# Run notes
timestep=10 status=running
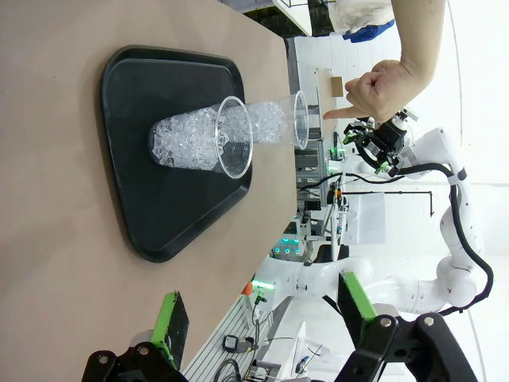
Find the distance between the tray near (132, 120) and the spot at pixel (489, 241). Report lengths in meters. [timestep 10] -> 4.875 meters
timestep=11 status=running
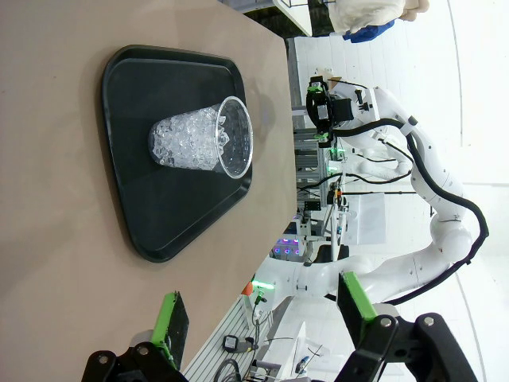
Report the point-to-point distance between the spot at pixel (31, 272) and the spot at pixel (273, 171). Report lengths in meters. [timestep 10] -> 0.626 meters
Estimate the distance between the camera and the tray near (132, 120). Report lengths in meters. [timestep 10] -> 0.306 meters
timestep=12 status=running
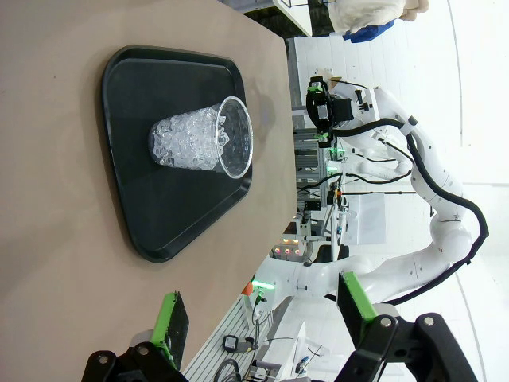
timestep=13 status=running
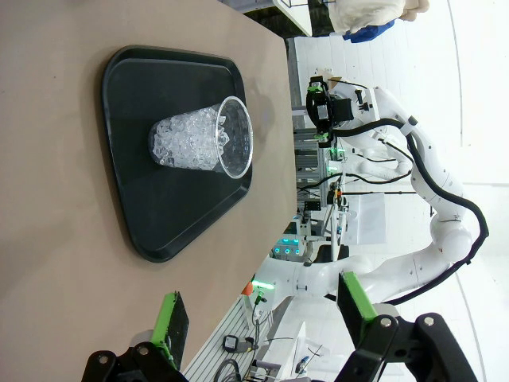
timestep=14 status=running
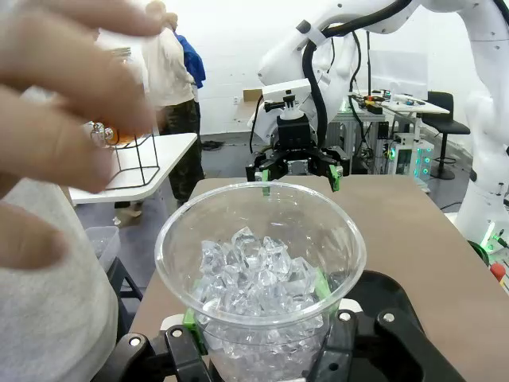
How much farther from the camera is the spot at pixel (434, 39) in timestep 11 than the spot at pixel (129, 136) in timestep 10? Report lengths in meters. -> 2.623 meters
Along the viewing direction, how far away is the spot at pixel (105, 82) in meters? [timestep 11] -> 0.246 meters
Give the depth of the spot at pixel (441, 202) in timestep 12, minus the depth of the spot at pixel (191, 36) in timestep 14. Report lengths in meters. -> -2.768 meters
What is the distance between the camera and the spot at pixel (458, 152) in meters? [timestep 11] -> 3.372 meters
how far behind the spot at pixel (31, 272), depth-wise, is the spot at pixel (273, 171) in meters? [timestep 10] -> 0.562 meters
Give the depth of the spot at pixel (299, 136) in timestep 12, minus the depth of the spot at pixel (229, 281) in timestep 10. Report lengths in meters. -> 2.028 meters
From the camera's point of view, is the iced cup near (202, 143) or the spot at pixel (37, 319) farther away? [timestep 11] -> The iced cup near (202, 143)
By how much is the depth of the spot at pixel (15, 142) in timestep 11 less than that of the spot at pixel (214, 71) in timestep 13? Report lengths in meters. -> 0.289 meters
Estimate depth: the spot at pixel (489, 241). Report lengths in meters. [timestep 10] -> 3.354 meters
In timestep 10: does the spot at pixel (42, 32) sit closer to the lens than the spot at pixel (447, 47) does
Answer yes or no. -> Yes
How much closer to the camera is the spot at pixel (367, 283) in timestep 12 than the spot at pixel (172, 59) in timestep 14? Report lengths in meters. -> 1.019 meters
